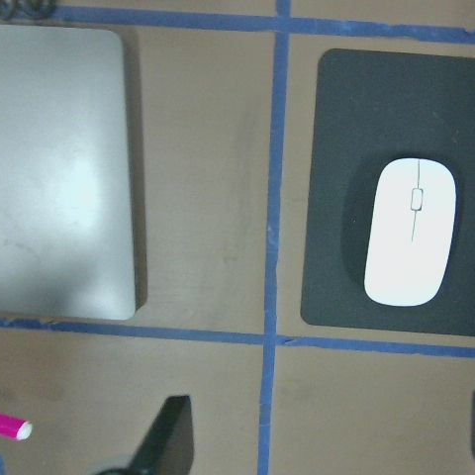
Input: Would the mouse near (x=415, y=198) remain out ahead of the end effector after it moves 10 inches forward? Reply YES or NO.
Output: NO
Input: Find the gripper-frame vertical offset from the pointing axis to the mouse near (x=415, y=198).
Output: up 2.6 inches
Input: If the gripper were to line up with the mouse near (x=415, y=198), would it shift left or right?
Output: right
